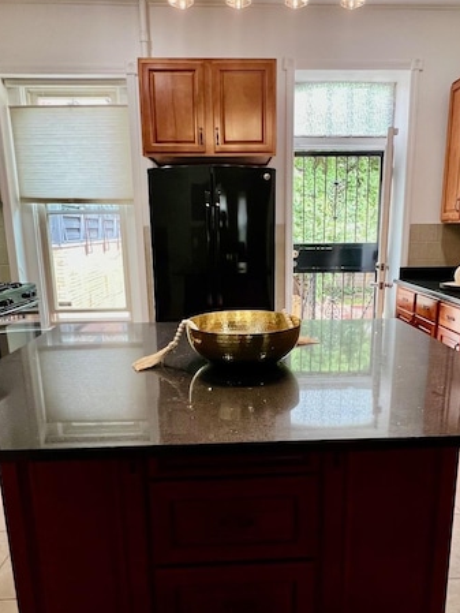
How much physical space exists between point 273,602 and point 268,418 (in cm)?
64

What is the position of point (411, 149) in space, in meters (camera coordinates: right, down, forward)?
(1.50, -1.26, 3.83)

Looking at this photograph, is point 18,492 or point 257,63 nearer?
point 18,492

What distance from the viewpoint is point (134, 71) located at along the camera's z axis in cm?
376

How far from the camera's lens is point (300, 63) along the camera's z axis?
375 centimetres

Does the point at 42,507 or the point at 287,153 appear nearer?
the point at 42,507

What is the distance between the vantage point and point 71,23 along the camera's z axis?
12.3ft

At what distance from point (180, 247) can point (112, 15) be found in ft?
6.10

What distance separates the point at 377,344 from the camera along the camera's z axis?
169 centimetres

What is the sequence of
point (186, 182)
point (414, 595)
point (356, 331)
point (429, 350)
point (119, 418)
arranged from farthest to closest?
point (186, 182)
point (356, 331)
point (429, 350)
point (414, 595)
point (119, 418)

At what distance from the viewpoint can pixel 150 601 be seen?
1.29 metres

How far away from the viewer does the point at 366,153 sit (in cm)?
405

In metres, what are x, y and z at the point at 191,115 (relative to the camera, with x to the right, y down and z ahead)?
(-0.26, -1.36, 3.50)

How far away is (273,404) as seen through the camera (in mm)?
1154

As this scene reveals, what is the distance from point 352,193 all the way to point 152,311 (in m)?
2.02

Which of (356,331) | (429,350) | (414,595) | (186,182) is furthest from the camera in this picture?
(186,182)

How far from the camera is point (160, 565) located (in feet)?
4.15

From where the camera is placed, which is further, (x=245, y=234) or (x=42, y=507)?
(x=245, y=234)

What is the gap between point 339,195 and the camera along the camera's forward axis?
4086mm

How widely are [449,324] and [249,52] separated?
101 inches

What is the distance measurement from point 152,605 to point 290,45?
12.6 feet

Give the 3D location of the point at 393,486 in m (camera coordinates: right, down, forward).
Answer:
(0.45, 0.50, 1.23)

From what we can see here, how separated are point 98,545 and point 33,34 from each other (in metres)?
3.85
